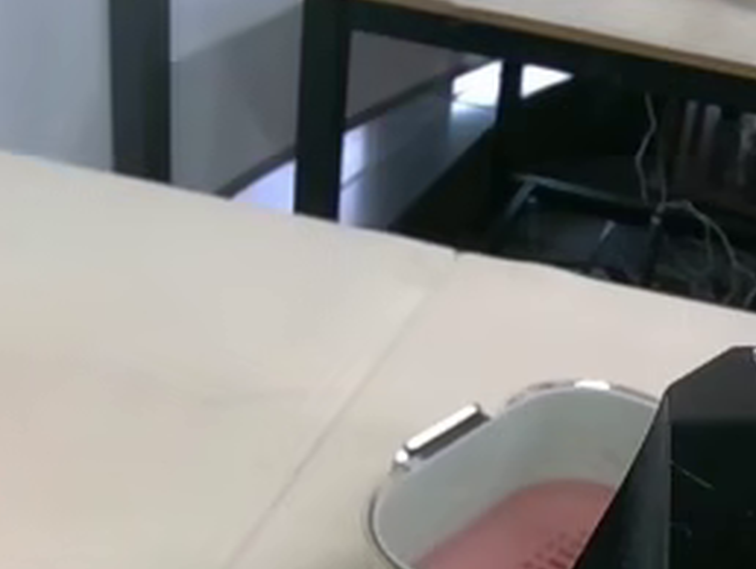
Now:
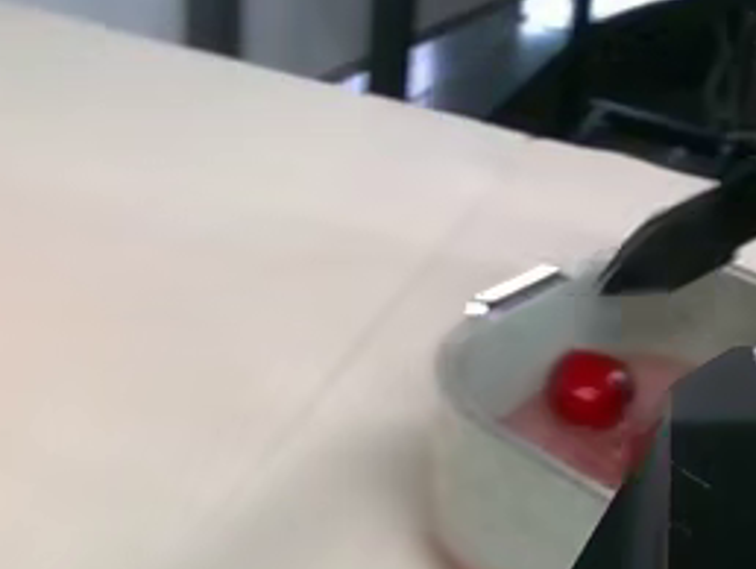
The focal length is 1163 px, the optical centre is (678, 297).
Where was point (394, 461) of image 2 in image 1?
out of view
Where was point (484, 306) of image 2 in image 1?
[408, 454]
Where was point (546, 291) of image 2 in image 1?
[469, 434]
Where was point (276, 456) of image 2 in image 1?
out of view
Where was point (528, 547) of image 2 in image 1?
out of view
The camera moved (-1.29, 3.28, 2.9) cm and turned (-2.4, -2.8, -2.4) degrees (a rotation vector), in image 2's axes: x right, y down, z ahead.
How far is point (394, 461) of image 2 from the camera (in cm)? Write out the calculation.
Same point in image 1: out of view, so can't triangulate
Depth ≈ 42.4 cm
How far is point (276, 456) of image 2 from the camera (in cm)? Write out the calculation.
Same point in image 1: out of view, so can't triangulate
Depth ≈ 41.7 cm
